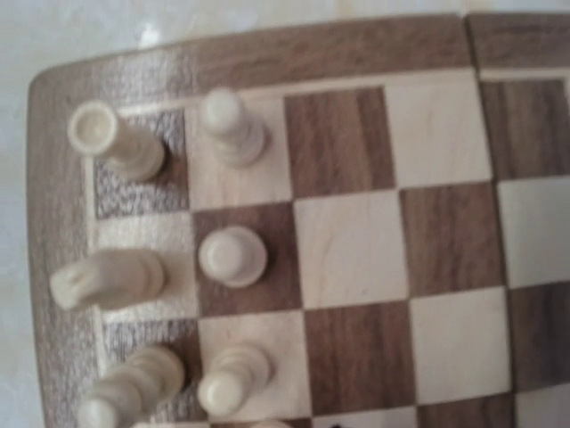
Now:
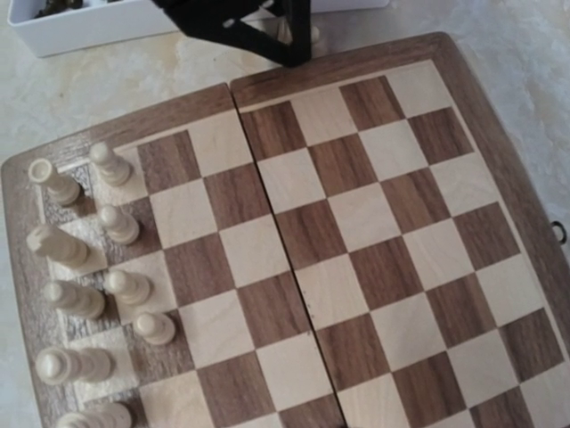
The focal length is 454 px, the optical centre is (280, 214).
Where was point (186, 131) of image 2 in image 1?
[380, 89]
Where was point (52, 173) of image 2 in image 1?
[118, 136]
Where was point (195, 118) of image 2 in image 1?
[400, 67]
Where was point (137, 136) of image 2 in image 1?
[287, 77]
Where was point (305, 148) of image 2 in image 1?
out of view
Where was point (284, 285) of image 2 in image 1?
[493, 414]
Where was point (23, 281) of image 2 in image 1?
[47, 299]
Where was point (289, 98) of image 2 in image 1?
[564, 75]
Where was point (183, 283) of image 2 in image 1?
[328, 378]
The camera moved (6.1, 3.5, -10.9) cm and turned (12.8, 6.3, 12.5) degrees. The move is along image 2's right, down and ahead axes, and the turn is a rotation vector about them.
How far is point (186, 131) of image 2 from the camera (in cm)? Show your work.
In image 1: (380, 89)
Lens distortion: small
Without the rotation = (380, 89) rotated by (-12.8, -6.3, -12.5) degrees = (309, 182)
Disparity in x = 309 - 186 = 123 px
Pixels from centre = 309 - 280 = 29 px
Depth = (focal length · move right - pixels from centre · move ahead) / disparity = (454 · 6.1 - 29 · (-10.9)) / 123 = (2769.4 - (-316.1)) / 123 = 3085.5 / 123 = 25.1 cm
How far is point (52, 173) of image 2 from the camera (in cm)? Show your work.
In image 1: (118, 136)
Lens distortion: too large to triangulate
Estimated depth ≈ 20.9 cm
